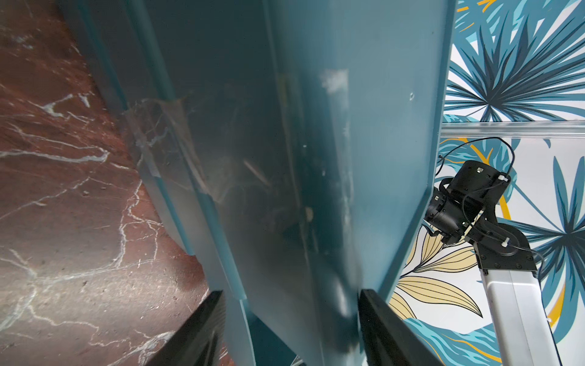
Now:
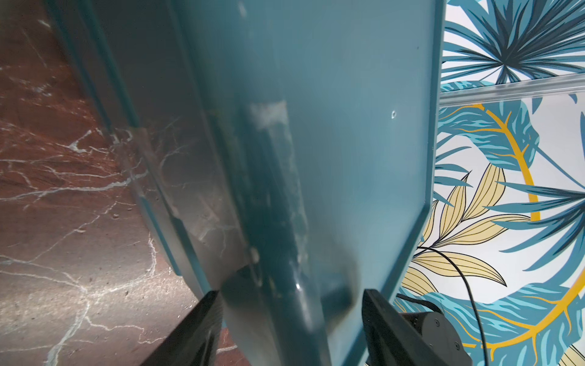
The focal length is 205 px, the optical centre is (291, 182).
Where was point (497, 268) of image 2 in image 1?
[474, 299]
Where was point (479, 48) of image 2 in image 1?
[468, 85]
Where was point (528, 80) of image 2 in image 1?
[509, 121]
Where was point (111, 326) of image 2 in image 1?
[59, 320]
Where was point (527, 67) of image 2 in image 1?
[508, 109]
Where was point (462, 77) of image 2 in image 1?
[451, 110]
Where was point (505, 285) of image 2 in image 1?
[481, 315]
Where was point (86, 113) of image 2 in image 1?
[70, 76]
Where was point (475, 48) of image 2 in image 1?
[464, 85]
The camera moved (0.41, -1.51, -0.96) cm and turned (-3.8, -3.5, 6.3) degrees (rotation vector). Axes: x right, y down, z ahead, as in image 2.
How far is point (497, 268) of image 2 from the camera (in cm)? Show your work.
Match in image 1: (474, 299)
Lens distortion: small, but non-square pixels can throw off triangulation
Estimated depth ≈ 54.5 cm
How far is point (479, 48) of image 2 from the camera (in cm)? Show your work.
Match in image 1: (468, 85)
Lens distortion: small, but non-square pixels can throw off triangulation
Estimated depth ≈ 49.3 cm
